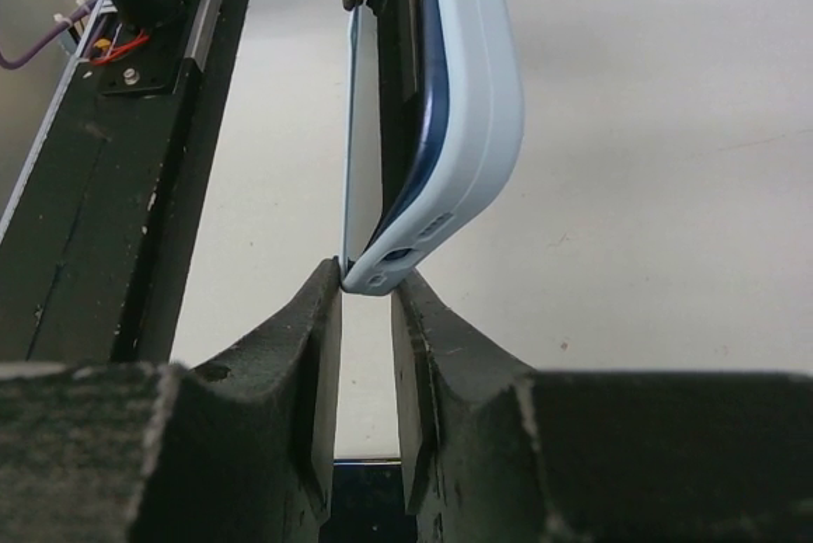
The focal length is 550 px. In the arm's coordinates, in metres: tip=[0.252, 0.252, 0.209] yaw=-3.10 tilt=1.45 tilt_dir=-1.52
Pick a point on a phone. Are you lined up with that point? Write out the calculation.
Phone: pixel (435, 129)
Spot straight below the gripper: (410, 418)
Offset right in the picture: about 0.020 m
Offset up in the picture: about -0.013 m (as if seen from straight overhead; perspective puts the point's pixel above the landing spot)
Picture right, in the arm's axes = (cos(yaw), sin(yaw)) = (cos(-3.10), sin(-3.10)) = (-0.999, -0.042)
Picture up, in the arm's axes = (-sin(yaw), cos(yaw)) = (0.042, -0.999)
Move = offset right * picture right + offset up * picture up = 0.020 * (-0.999, -0.042) + (-0.013) * (0.042, -0.999) = (-0.021, 0.012) m
New position = tip + move = (0.252, 0.252) + (-0.021, 0.012) = (0.231, 0.264) m
Distance to move = sqrt((-0.021)^2 + 0.012^2) = 0.024 m
Lined up (within 0.02 m)? 0.024 >= 0.02, so no
